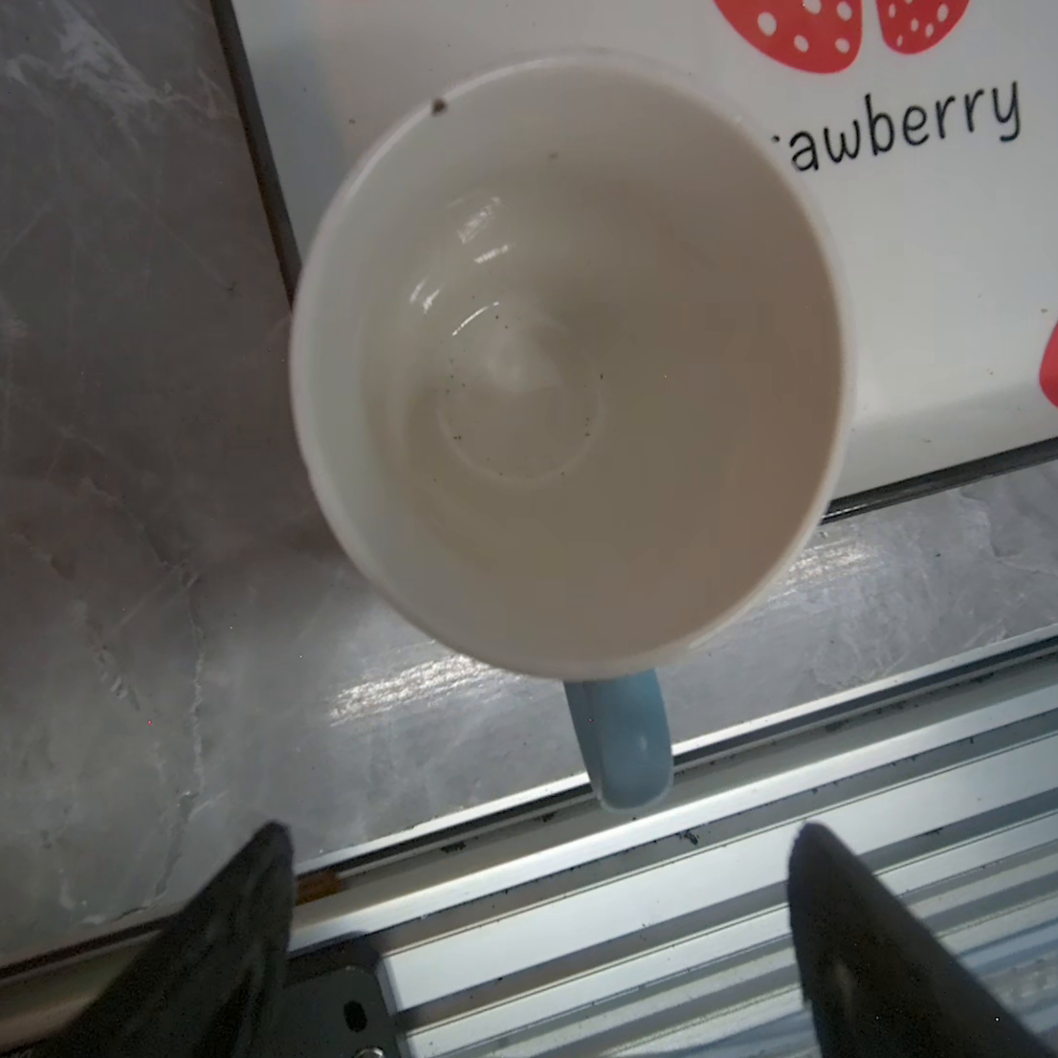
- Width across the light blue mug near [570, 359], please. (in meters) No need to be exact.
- Approximately 0.08 meters.
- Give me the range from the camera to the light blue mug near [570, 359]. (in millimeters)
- Approximately 184 millimeters.
